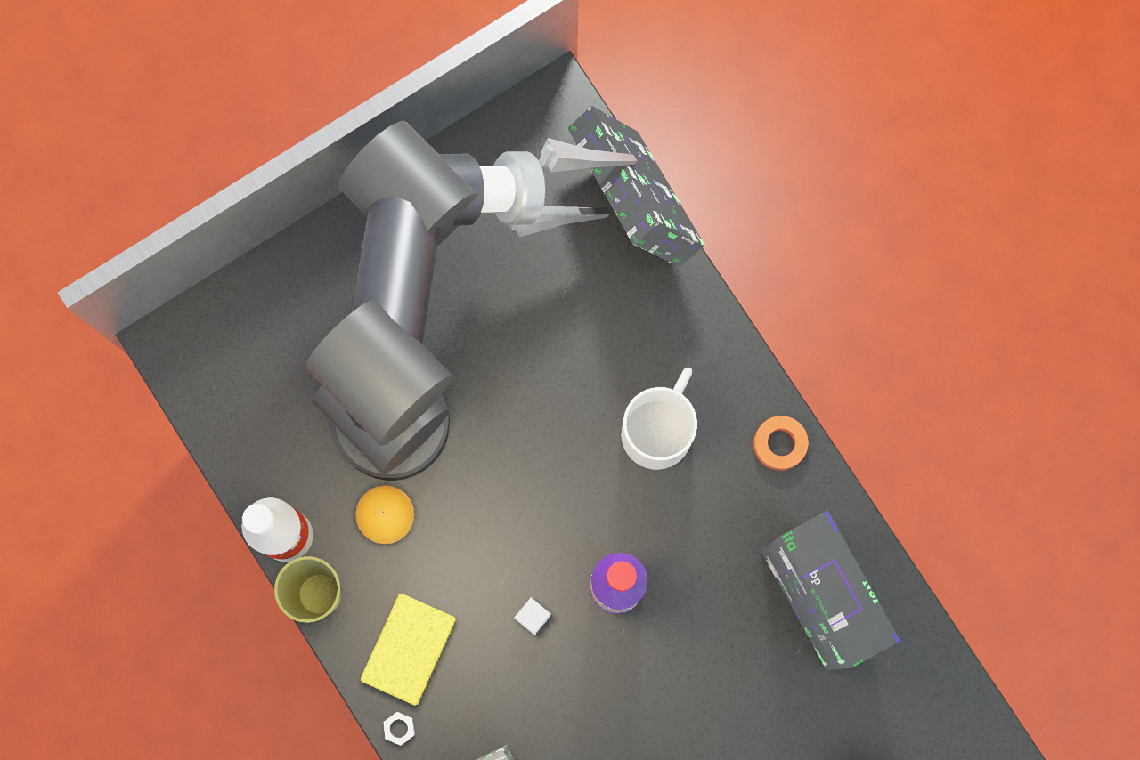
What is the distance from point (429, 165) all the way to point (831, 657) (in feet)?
2.24

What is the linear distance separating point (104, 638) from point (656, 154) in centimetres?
114.4

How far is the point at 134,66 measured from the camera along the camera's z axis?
11.031 ft

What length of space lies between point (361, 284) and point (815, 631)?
628 mm

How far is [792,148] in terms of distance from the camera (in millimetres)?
3344

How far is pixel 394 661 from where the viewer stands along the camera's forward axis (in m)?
2.35

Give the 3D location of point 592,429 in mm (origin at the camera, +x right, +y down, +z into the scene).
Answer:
(26, 57, 2414)

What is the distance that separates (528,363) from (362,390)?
1.299ft

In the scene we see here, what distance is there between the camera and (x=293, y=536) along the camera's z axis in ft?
7.39

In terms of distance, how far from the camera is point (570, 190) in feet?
8.05

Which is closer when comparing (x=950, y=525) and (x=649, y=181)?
(x=649, y=181)

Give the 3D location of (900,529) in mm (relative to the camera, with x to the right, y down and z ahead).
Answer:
(512, 232, 3254)

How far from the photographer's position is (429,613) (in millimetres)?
2356

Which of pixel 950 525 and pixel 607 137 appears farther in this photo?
pixel 950 525

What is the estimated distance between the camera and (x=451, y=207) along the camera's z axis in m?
2.16

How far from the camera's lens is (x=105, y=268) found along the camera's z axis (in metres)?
2.24

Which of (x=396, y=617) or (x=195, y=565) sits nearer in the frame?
(x=396, y=617)
